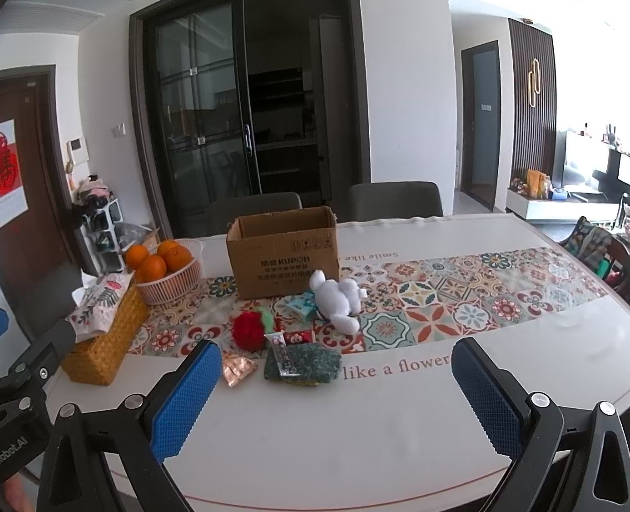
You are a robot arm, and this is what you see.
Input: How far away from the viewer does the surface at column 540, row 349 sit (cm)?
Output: 37
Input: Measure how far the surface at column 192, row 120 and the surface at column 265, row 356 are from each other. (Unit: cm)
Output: 176
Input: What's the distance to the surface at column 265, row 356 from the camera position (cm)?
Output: 47
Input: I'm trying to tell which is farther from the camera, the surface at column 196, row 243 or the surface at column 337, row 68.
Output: surface at column 337, row 68
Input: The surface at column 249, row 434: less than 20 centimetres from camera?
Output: nope
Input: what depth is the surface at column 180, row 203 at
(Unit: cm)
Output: 191
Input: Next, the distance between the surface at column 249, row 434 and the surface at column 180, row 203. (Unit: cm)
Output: 193
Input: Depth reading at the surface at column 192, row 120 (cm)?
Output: 162
